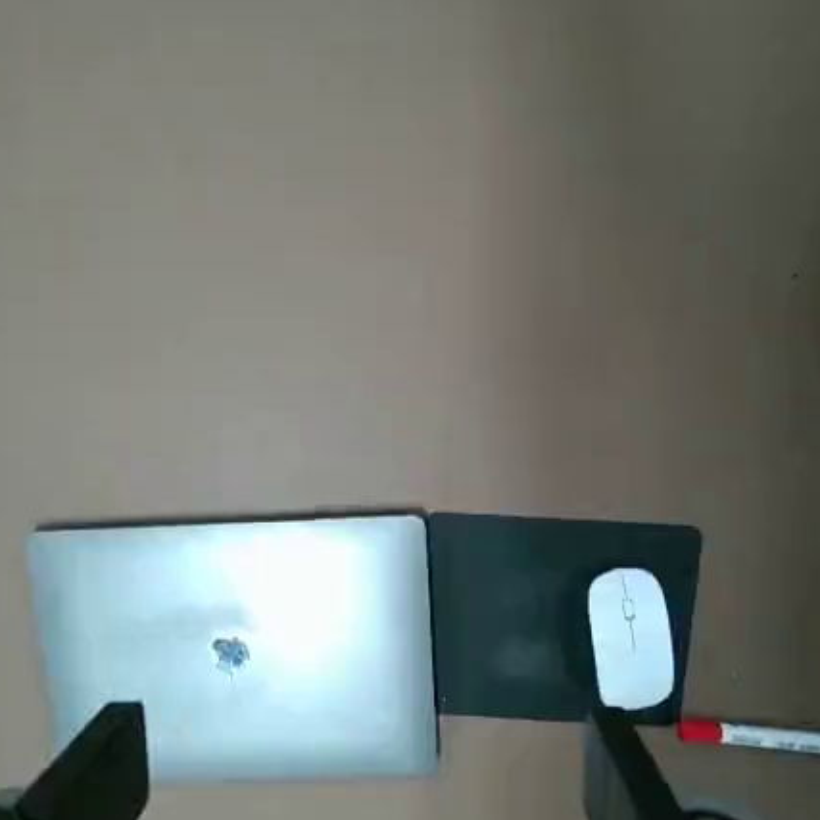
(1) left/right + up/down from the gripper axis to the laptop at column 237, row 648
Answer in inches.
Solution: left 5.2 inches, down 5.4 inches
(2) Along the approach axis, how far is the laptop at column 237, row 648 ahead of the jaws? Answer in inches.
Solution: 15.7 inches
